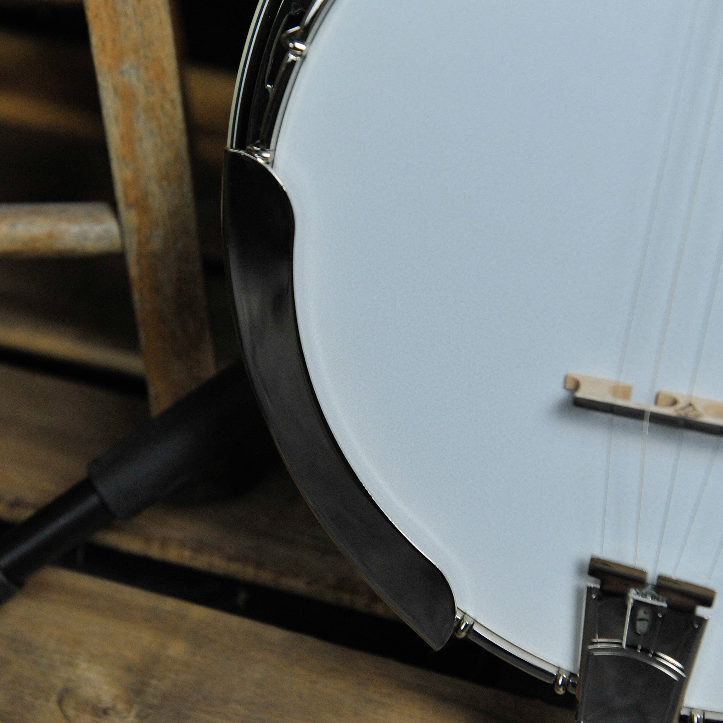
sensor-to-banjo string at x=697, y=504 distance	39.2 centimeters
